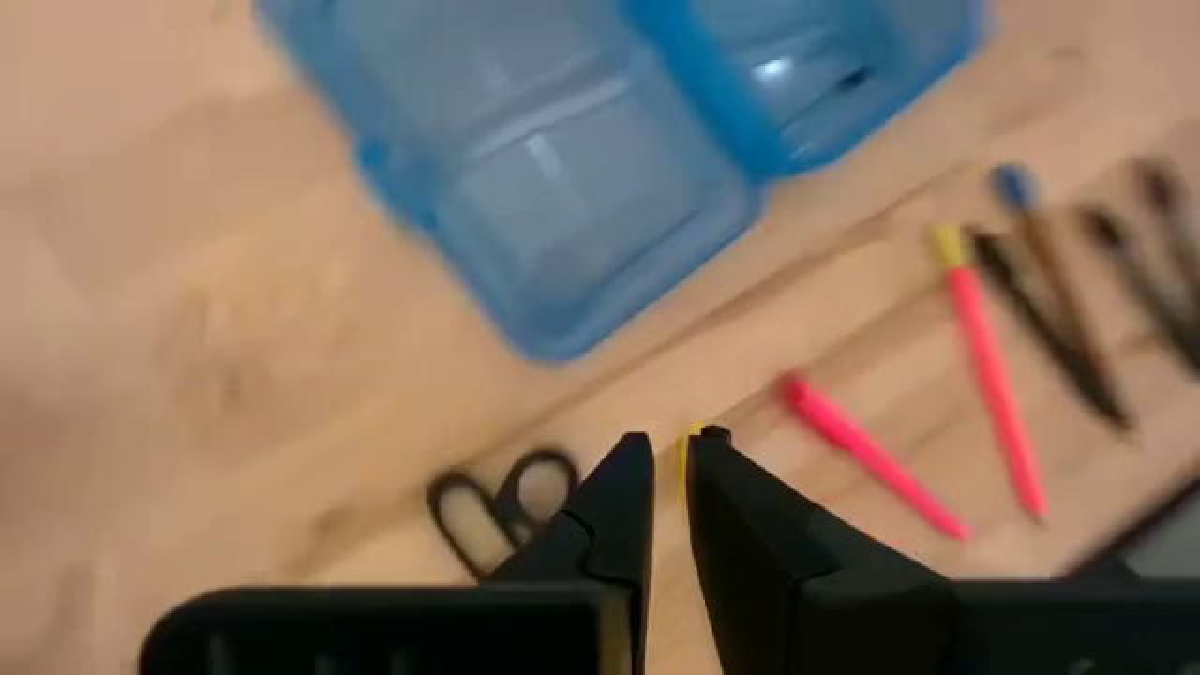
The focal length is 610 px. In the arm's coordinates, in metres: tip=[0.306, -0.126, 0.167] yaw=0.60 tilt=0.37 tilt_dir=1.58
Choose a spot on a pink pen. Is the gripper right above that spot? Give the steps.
Pink pen: at (814, 409)
Where the gripper would land: (550, 372)
Offset right in the image ≈ 0.123 m
Offset up in the image ≈ -0.019 m
Image right, in the arm's axes = (cos(yaw), sin(yaw)) = (cos(0.60), sin(0.60)) = (0.825, 0.565)
Image up, in the arm's axes = (-sin(yaw), cos(yaw)) = (-0.565, 0.825)
Move = offset right × image right + offset up × image up = 0.123 × (0.825, 0.565) + (-0.019) × (-0.565, 0.825) = (0.112, 0.054) m
New position = tip + move = (0.306, -0.126) + (0.112, 0.054) = (0.418, -0.072) m
Distance to move = √(0.112² + 0.054²) = 0.124 m
Lined up (within 0.02 m)? 0.124 ≥ 0.02, so no
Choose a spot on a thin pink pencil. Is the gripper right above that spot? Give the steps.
Thin pink pencil: at (960, 274)
Where the gripper would land: (550, 372)
Offset right in the image ≈ 0.200 m
Offset up in the image ≈ 0.045 m
Image right, in the arm's axes = (cos(yaw), sin(yaw)) = (cos(0.60), sin(0.60)) = (0.825, 0.565)
Image up, in the arm's axes = (-sin(yaw), cos(yaw)) = (-0.565, 0.825)
Move = offset right × image right + offset up × image up = 0.200 × (0.825, 0.565) + 0.045 × (-0.565, 0.825) = (0.140, 0.150) m
New position = tip + move = (0.306, -0.126) + (0.140, 0.150) = (0.446, 0.024) m
Distance to move = √(0.140² + 0.150²) = 0.205 m
Lined up (within 0.02 m)? 0.205 ≥ 0.02, so no
